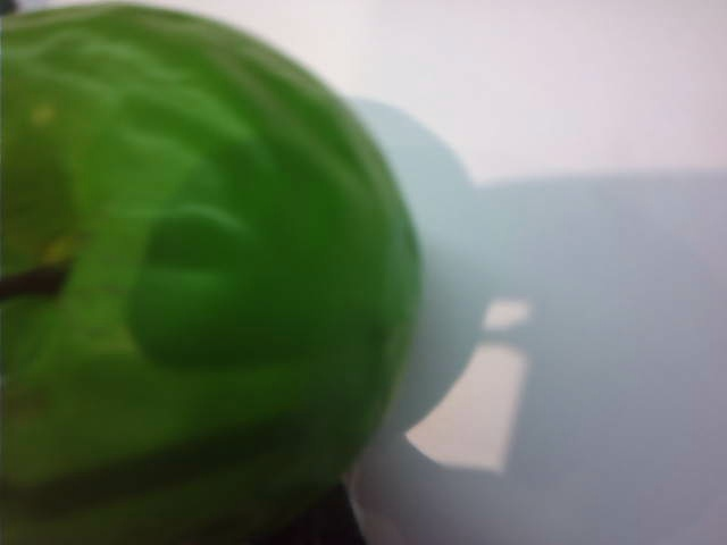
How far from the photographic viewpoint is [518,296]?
0.365 ft

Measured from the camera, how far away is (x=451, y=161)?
116mm

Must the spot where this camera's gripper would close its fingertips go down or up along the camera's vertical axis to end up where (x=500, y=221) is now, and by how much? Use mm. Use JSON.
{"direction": "up", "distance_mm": 48}

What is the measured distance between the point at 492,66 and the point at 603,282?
2.08 inches

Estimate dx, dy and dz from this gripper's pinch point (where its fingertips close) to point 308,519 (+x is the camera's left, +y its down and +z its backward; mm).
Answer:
(1, 3, 11)

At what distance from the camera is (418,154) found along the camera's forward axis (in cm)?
11.8

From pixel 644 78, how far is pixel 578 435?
0.075 metres

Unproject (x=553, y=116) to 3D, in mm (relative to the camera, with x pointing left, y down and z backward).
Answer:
(-40, -33, -112)

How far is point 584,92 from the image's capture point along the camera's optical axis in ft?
0.362

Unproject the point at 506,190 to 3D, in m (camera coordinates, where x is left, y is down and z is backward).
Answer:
(-0.030, -0.018, -0.113)

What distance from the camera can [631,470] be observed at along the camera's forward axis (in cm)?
10.4

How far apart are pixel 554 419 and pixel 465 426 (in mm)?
19

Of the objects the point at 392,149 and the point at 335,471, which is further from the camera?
the point at 392,149

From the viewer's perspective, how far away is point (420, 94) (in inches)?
4.69

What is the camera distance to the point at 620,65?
0.357ft

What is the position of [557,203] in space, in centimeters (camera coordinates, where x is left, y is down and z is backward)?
(-4.0, -1.4, -11.0)

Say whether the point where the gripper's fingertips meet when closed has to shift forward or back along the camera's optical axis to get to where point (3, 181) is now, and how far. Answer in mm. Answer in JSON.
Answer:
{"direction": "back", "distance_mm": 20}

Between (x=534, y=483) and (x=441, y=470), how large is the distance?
0.019m

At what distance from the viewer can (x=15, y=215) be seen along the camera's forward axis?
75 millimetres

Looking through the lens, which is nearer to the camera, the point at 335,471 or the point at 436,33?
the point at 335,471

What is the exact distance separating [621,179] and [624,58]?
26 mm

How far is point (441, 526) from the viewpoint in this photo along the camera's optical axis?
0.368ft

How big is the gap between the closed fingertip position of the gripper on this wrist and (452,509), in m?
0.034

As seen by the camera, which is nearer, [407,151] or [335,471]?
[335,471]
